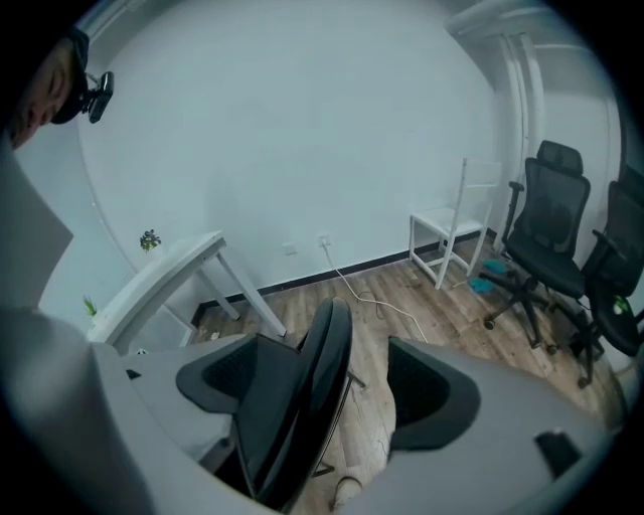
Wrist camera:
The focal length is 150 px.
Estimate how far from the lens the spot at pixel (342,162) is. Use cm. 82.2
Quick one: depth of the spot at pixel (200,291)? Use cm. 123.0
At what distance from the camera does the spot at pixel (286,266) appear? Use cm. 118.8
